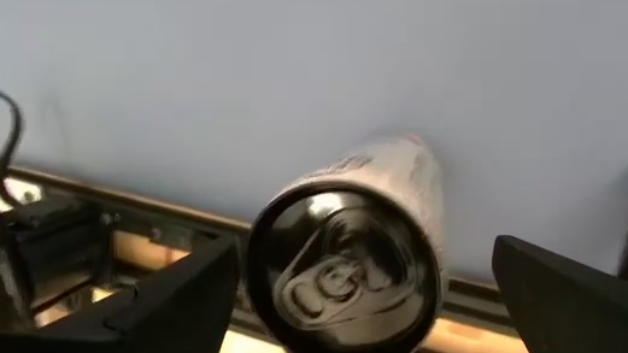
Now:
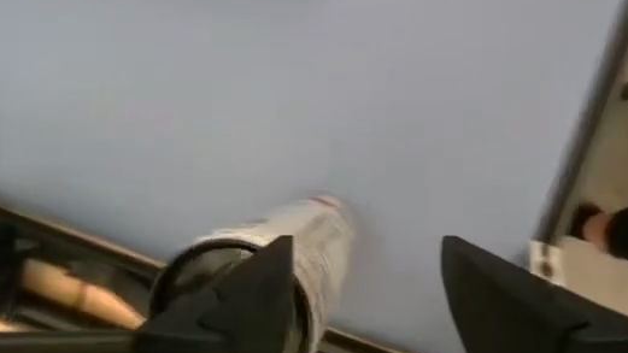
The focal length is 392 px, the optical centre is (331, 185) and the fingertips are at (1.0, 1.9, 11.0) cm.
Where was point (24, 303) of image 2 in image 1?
[122, 271]
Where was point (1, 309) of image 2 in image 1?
[102, 279]
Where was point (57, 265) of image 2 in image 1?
[142, 234]
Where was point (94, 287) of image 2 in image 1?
[178, 251]
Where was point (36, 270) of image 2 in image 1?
[124, 241]
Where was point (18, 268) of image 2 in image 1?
[109, 240]
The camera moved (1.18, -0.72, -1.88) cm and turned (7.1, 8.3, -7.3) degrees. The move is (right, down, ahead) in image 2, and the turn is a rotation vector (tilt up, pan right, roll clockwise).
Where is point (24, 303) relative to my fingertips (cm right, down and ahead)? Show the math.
In image 1: (122, 271)
Lens distortion: small
With the camera's turn undone = (122, 271) rotated by (-7.1, -8.3, 7.3) degrees = (19, 300)
Shift in x = 19 - 24 = -5 px, too small to triangulate
Depth ≈ 25.4 cm
Right of the camera ≈ -20.2 cm
Down from the camera ≈ 7.8 cm
Offset = (right, down, depth) - fingertips = (-20.2, 7.8, 25.4) - (1.0, 1.9, 11.0) = (-21.2, 5.9, 14.4) cm
Would the fingertips close on that exact spot? no
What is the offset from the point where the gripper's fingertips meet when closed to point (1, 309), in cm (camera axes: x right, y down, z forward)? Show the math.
In image 1: (102, 279)
Lens distortion: small
With the camera's turn undone = (102, 279) rotated by (-7.1, -8.3, 7.3) degrees = (-8, 307)
Shift in x = -8 - 1 = -9 px, too small to triangulate
Depth ≈ 24.6 cm
Right of the camera ≈ -21.0 cm
Down from the camera ≈ 7.9 cm
Offset = (right, down, depth) - fingertips = (-21.0, 7.9, 24.6) - (1.0, 1.9, 11.0) = (-22.0, 6.0, 13.6) cm
Would the fingertips close on that exact spot? no
